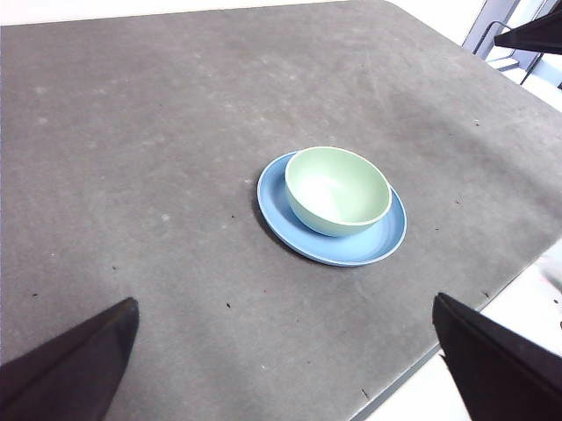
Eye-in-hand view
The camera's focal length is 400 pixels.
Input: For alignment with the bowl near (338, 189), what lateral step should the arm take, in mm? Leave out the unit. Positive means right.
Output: +69
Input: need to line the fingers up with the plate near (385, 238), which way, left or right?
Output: right
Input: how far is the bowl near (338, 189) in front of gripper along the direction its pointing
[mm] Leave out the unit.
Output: 420
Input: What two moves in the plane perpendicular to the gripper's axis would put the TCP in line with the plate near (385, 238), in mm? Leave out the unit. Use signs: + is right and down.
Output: (+123, +139)
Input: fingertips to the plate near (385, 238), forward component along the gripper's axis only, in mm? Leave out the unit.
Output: 359
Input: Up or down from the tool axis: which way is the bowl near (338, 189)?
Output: down
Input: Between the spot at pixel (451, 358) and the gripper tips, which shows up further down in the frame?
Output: the spot at pixel (451, 358)
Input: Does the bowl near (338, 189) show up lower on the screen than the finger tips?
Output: no
